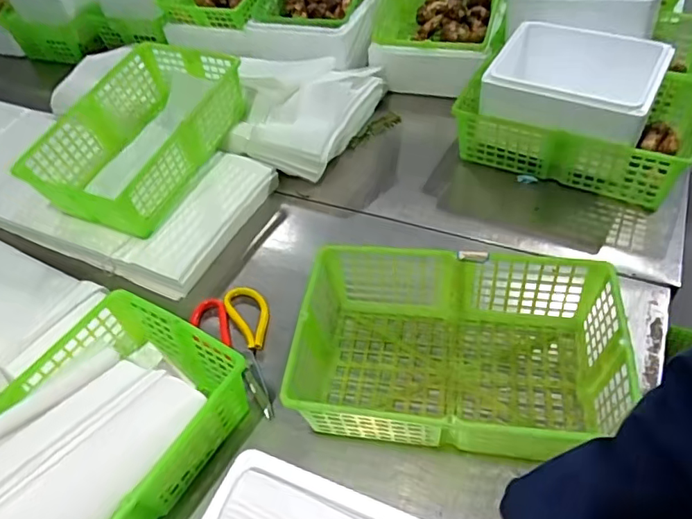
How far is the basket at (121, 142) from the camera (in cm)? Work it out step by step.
Edge pixels: (210, 53), (72, 215)
True size ≈ 35.7 cm
Size in the image = √((210 − 72)² + (215 − 53)²) = 213 px
Focal length ≈ 540 px
Distance = focal length × true size / size in the image = 540 × 35.7 / 213 = 90.5 cm
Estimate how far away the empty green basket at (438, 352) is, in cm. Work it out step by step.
Edge pixels: (289, 347), (639, 377)
True size ≈ 41.0 cm
Size in the image = √((639 − 289)² + (377 − 347)²) = 351 px
Distance = focal length × true size / size in the image = 540 × 41.0 / 351 = 63.1 cm
